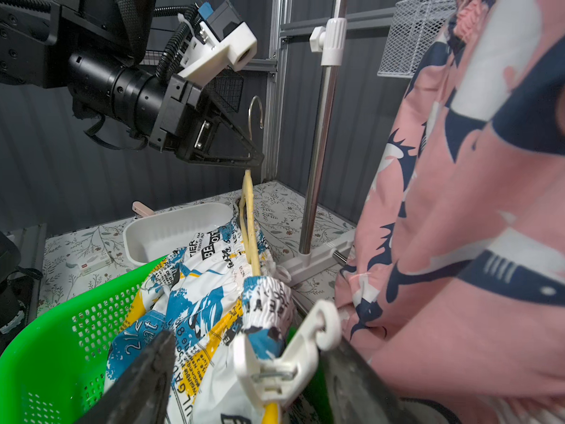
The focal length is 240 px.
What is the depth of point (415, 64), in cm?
39.4
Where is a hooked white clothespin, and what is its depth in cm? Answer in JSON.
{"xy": [273, 380], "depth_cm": 9.5}
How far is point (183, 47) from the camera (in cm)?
23.1
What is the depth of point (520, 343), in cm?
8.6
